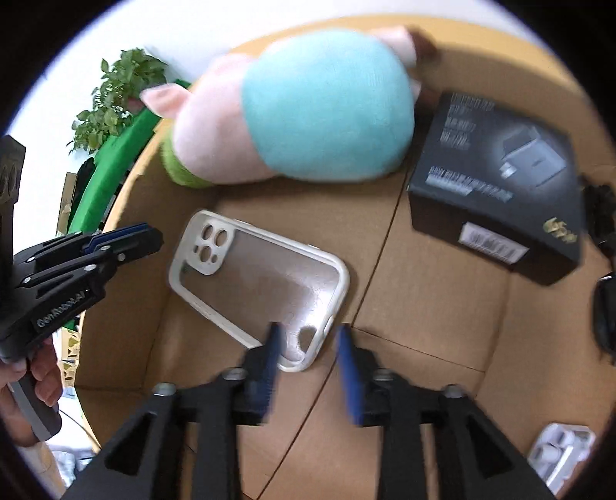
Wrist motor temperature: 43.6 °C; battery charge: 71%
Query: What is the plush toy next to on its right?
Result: The plush toy is next to a black box with white printing on it.
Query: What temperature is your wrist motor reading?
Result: 43.6 °C
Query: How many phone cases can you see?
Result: There is one phone case.
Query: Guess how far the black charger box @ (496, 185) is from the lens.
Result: Depth: 8 cm.
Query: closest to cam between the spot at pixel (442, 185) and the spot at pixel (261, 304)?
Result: The spot at pixel (442, 185) is nearer.
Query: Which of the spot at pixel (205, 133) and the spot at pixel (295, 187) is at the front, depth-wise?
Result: I'd say the spot at pixel (205, 133).
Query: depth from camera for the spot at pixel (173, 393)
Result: 7 cm.
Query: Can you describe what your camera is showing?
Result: A cardboard box holds a pink and light-blue plush toy, a clear phone case with a pale frame, a black box and a few other items, with gripper jaws in front and another black gripper held by a hand at the left.
